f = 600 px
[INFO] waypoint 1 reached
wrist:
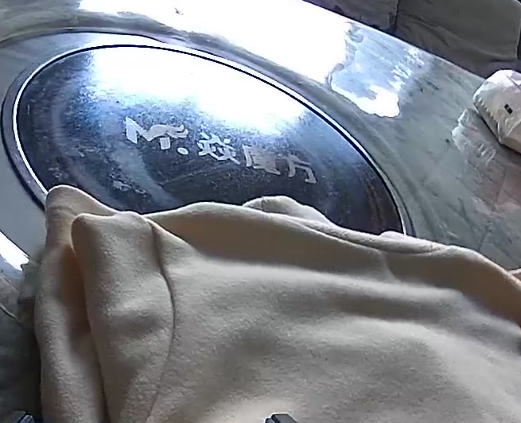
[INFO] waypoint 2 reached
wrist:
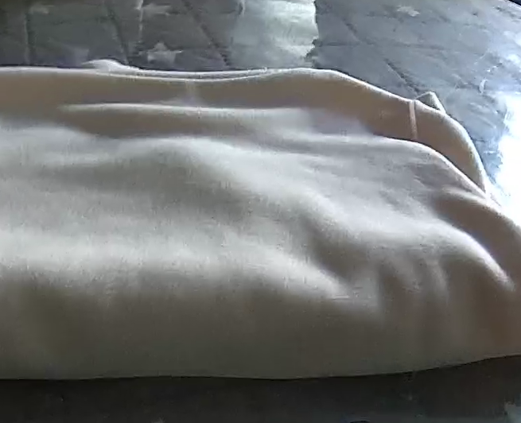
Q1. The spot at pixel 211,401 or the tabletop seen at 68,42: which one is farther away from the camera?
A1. tabletop seen at 68,42

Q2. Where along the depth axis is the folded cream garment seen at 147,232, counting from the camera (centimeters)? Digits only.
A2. 17.9

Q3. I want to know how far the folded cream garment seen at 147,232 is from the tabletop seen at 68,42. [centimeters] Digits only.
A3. 20.4

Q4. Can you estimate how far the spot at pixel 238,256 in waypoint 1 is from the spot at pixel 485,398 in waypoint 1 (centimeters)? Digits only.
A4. 11.7

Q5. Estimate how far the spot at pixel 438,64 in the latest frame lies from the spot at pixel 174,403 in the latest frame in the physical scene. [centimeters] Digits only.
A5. 31.1

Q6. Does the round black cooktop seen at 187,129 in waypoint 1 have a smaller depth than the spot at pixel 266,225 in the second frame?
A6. no

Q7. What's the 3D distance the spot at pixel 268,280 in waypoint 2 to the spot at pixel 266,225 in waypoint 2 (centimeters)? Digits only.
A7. 2.8

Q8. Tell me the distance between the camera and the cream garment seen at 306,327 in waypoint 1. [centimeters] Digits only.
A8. 21.6

